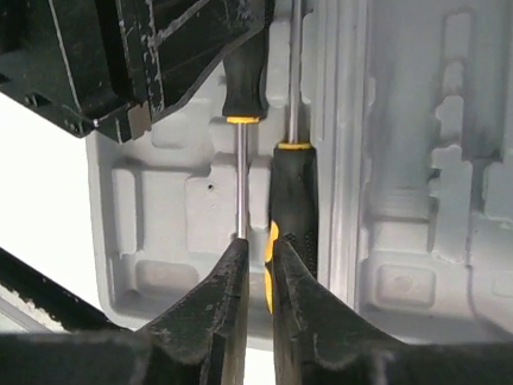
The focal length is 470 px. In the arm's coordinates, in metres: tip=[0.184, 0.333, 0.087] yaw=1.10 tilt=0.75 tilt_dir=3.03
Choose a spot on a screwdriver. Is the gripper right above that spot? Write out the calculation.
Screwdriver: at (293, 209)
Where the gripper would land: (298, 209)
Offset right in the image ≈ -0.002 m
Offset up in the image ≈ 0.000 m
Image right, in the arm's axes = (cos(yaw), sin(yaw)) = (cos(1.10), sin(1.10)) = (0.454, 0.891)
Image up, in the arm's axes = (-sin(yaw), cos(yaw)) = (-0.891, 0.454)
Move = offset right · image right + offset up · image up = -0.002 · (0.454, 0.891) + 0.000 · (-0.891, 0.454) = (-0.001, -0.002) m
New position = tip + move = (0.184, 0.333) + (-0.001, -0.002) = (0.183, 0.331) m
Length of the move = √((-0.001)² + (-0.002)²) = 0.002 m
Lined up (within 0.02 m)? 0.002 < 0.02, so yes
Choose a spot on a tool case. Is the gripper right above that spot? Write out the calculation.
Tool case: at (473, 35)
Where the gripper would land: (298, 209)
Offset right in the image ≈ 0.065 m
Offset up in the image ≈ 0.072 m
Image right, in the arm's axes = (cos(yaw), sin(yaw)) = (cos(1.10), sin(1.10)) = (0.454, 0.891)
Image up, in the arm's axes = (-sin(yaw), cos(yaw)) = (-0.891, 0.454)
Move = offset right · image right + offset up · image up = 0.065 · (0.454, 0.891) + 0.072 · (-0.891, 0.454) = (-0.035, 0.091) m
New position = tip + move = (0.184, 0.333) + (-0.035, 0.091) = (0.149, 0.424) m
Length of the move = √((-0.035)² + 0.091²) = 0.097 m
Lined up (within 0.02 m)? 0.097 ≥ 0.02, so no
